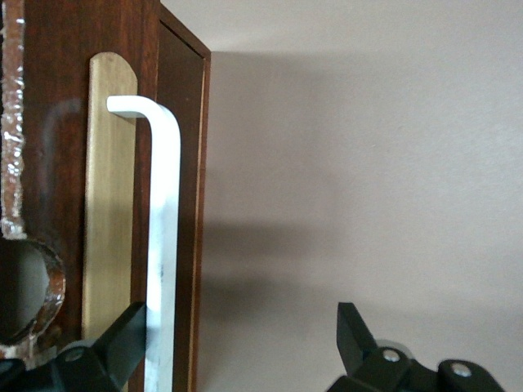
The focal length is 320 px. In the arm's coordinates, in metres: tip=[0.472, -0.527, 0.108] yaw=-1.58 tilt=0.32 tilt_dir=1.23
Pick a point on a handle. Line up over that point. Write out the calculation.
Handle: pixel (163, 228)
Where the gripper would land: (292, 271)
Gap right in the picture ≈ -0.018 m
Gap up in the picture ≈ 0.051 m
Picture right, in the arm's axes = (cos(yaw), sin(yaw)) = (cos(-1.58), sin(-1.58)) = (-0.009, -1.000)
Picture up, in the arm's axes = (-sin(yaw), cos(yaw)) = (1.000, -0.009)
Move = gap right × picture right + gap up × picture up = -0.018 × (-0.009, -1.000) + 0.051 × (1.000, -0.009) = (0.051, 0.018) m
Goal = tip + move = (0.472, -0.527) + (0.051, 0.018) = (0.523, -0.509) m
Distance to move = √(0.051² + 0.018²) = 0.054 m
Lined up before moving (within 0.02 m)? 0.054 ≥ 0.02, so no
